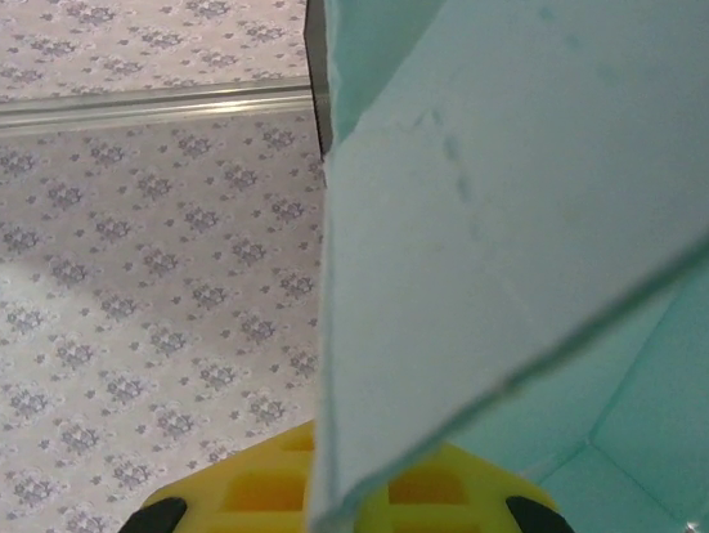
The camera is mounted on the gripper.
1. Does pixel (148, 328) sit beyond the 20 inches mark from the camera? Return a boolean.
True
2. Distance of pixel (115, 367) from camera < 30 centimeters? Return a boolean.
False
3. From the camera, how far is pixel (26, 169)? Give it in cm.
The distance between the lens and pixel (26, 169) is 72.2 centimeters.
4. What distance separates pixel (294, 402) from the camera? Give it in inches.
The range from the camera to pixel (294, 402) is 28.8 inches.
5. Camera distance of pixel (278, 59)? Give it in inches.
The range from the camera to pixel (278, 59) is 27.8 inches.
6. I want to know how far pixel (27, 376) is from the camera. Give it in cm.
Measured from the camera, pixel (27, 376) is 68.7 centimeters away.
